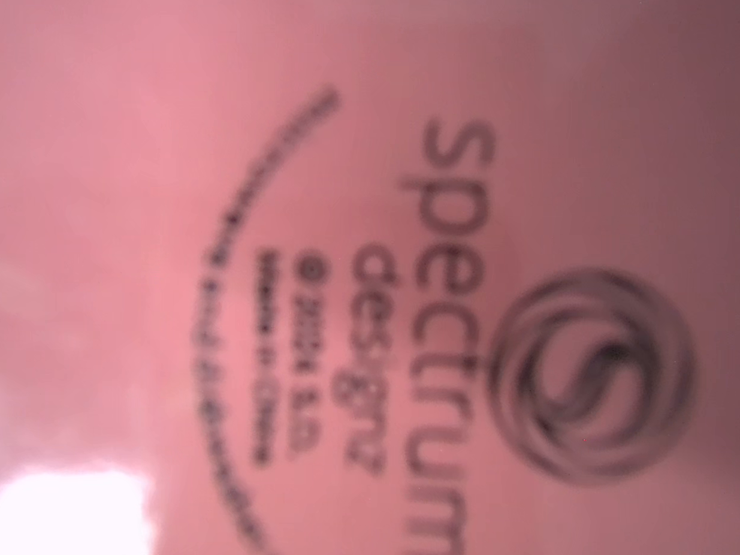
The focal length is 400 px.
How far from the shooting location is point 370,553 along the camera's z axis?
34 mm

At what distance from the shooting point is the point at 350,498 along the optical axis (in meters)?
0.033

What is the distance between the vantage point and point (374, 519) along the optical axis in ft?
0.109

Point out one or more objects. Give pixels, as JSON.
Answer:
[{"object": "pink mug", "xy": [64, 240]}]

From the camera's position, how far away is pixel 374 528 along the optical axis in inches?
1.31
